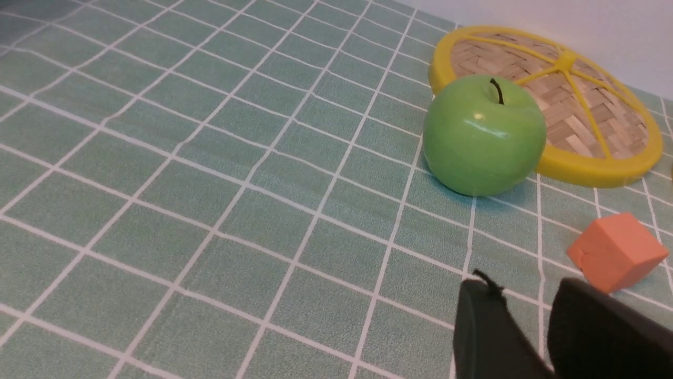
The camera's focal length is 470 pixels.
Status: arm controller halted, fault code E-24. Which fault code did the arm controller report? E-24
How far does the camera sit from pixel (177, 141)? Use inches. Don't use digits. twelve inches
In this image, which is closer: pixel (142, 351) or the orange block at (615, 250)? pixel (142, 351)
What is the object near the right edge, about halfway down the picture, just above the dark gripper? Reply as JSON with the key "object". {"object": "orange block"}
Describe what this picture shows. A green toy apple, a round yellow-rimmed woven-patterned object and a small orange block sit on a green checked cloth, with a dark gripper at the bottom right.
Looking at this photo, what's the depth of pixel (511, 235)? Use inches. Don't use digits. twelve inches
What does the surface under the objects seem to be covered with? Cloth with a grid pattern
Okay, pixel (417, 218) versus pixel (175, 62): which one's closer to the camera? pixel (417, 218)
